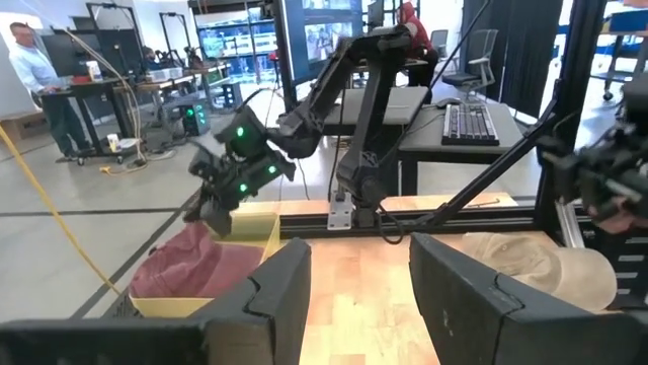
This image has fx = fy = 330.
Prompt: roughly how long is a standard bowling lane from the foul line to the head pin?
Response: it's about 60 feet, or a little over 18 meters.

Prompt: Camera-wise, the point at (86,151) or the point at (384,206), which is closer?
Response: the point at (384,206)

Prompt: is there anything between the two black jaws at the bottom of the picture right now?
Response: no, the jaws are open with only the wooden tabletop visible between them.

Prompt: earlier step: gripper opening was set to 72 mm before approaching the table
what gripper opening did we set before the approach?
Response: 72 mm

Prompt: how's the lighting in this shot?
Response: bright, a bit washed out in the back

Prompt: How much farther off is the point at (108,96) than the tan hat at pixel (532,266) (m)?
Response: around 3.55 m

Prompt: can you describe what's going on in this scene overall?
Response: it's a robot workspace with a light wooden tabletop, a black frame and robot arms around it. soft fabric items sit on either side, with a reddish one in a yellow bin on the left and a tan one on the right. behind it is a bright lab or office with desks, screens and a couple of people.

